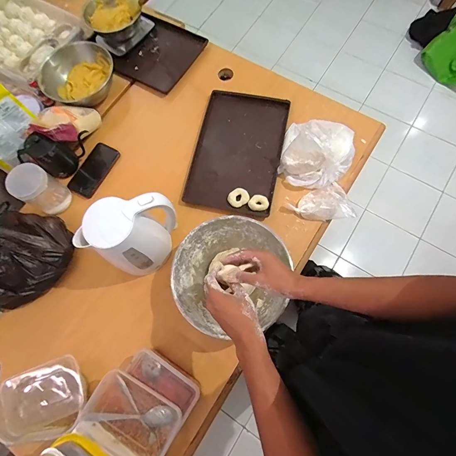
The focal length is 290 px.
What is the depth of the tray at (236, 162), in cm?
82.3
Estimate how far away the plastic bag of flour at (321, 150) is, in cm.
75.6
